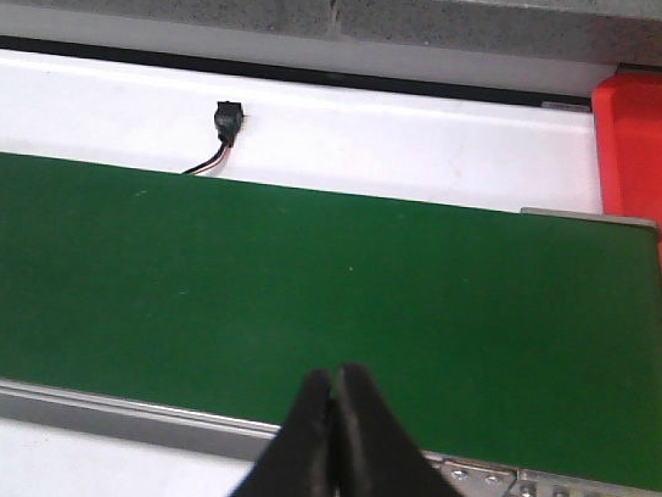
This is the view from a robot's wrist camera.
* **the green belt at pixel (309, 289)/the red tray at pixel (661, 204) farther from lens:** the red tray
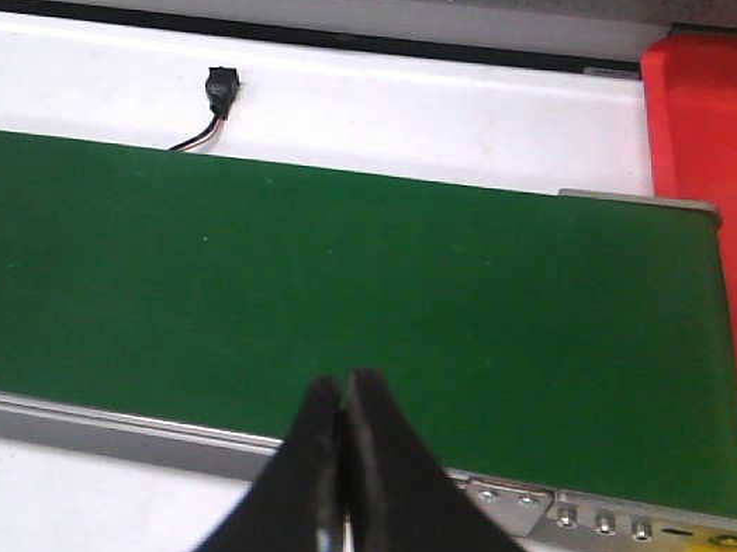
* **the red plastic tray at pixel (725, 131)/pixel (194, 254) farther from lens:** the red plastic tray at pixel (725, 131)
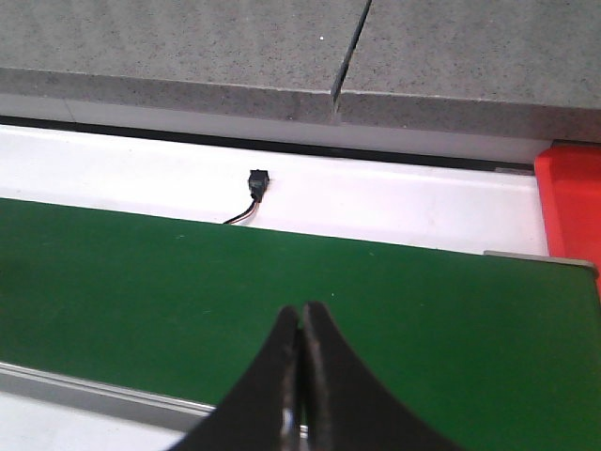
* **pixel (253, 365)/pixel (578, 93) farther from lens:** pixel (578, 93)
